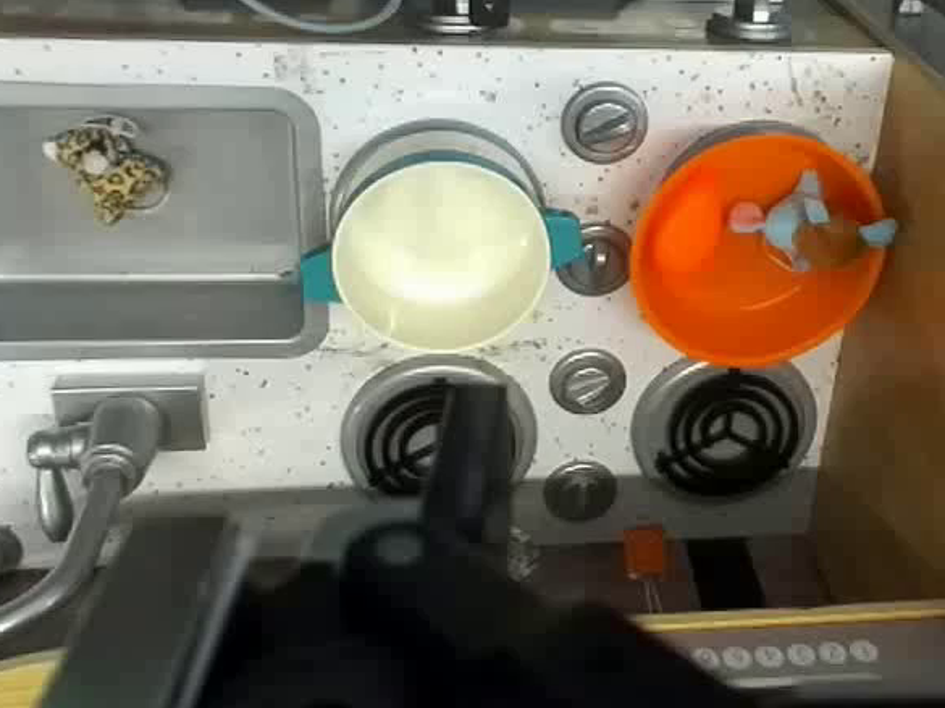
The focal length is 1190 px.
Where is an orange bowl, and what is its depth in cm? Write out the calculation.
Pixel: (735, 317)
Edges: (679, 351), (834, 151)
Size in the image = sqrt((834 - 679)^2 + (351 - 151)^2) = 253 px
True size ≈ 15.2 cm
Distance from the camera = focal length * true size / size in the image = 1190 * 15.2 / 253 = 71.5 cm
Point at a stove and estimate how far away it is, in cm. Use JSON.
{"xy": [572, 322], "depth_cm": 78.0}
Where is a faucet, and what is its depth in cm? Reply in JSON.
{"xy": [118, 463], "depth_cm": 75.1}
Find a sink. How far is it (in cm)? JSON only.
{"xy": [86, 343], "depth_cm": 77.5}
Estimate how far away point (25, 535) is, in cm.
83.7
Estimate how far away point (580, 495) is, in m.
0.840
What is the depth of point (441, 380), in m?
0.791
